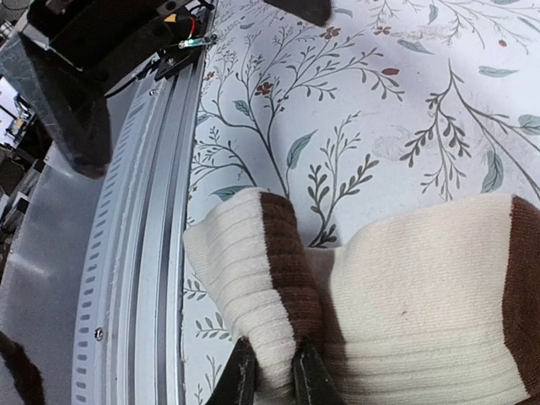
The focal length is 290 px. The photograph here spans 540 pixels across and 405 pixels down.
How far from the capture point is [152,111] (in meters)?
0.293

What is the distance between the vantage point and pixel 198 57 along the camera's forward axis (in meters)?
0.315

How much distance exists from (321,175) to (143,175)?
162mm

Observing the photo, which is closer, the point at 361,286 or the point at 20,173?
the point at 361,286

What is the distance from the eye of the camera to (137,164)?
249 mm

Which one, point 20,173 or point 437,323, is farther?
point 20,173

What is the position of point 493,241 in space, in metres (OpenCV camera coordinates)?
(0.074, 0.014, 0.075)

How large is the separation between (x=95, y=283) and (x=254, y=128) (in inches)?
6.94

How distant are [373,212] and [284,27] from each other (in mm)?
221

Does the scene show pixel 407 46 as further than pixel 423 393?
Yes

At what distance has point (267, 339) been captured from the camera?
0.078m

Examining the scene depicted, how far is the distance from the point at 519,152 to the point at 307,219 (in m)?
0.110

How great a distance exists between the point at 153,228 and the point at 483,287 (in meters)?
0.196

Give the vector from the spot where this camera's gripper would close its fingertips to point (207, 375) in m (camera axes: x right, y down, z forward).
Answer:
(-0.033, 0.034, 0.029)

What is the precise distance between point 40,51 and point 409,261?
168 mm

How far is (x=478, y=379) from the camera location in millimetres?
64

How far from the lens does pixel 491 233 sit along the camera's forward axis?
7.6 cm

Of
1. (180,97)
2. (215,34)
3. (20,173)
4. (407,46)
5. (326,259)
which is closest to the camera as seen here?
(326,259)

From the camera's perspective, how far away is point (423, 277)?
0.284 feet

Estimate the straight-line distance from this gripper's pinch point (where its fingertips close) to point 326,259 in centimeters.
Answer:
4.1

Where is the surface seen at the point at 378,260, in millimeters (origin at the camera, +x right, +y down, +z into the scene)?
(38, 21, 97)

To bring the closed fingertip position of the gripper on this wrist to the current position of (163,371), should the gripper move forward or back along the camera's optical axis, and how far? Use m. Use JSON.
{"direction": "forward", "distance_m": 0.041}

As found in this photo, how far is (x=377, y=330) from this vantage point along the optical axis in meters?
0.087

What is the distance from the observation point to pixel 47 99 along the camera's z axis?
7.5 cm

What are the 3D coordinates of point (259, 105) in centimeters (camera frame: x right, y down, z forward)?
(-0.9, -6.9, 20.2)

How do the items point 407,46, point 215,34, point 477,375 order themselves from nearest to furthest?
1. point 477,375
2. point 407,46
3. point 215,34

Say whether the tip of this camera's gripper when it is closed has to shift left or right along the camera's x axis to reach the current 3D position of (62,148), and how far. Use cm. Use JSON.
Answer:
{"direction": "left", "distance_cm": 7.0}
